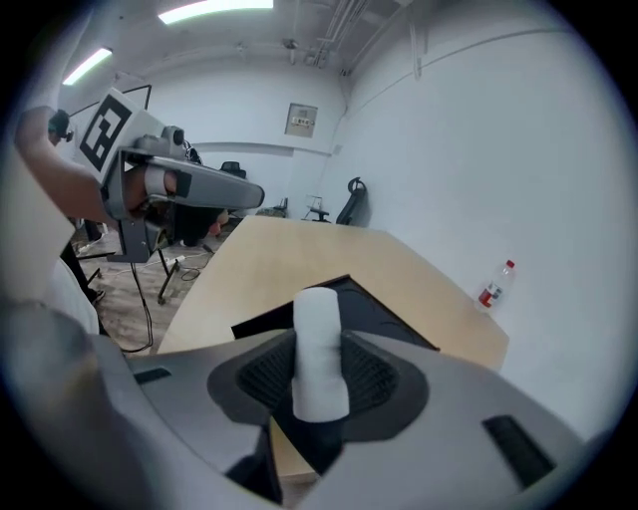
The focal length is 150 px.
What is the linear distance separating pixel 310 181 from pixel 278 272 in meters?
2.483

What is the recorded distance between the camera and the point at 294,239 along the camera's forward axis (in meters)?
0.673

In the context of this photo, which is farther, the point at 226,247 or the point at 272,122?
the point at 272,122

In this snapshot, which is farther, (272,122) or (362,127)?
(272,122)

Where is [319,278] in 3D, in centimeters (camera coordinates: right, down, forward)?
(-0.2, 7.5, 45.7)

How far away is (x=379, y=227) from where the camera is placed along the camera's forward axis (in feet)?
3.969

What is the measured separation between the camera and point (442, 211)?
0.657 metres

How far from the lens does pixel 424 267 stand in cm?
66.4

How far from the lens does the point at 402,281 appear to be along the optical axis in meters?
0.522

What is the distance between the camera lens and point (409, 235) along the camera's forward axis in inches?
35.23

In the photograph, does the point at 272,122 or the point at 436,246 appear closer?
the point at 436,246

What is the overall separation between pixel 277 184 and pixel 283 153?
1.788 feet

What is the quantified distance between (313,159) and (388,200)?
1848mm

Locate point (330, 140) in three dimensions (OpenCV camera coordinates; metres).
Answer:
(0.175, -1.923, 2.188)

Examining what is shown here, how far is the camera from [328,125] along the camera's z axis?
80.62 inches

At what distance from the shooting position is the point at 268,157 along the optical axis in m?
2.225

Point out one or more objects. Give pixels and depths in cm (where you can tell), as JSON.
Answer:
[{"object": "black box", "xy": [391, 316], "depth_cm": 26.3}, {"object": "white cylinder", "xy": [319, 335]}, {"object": "table", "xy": [283, 250], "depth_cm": 56.6}]

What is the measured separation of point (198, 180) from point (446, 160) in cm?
103.4
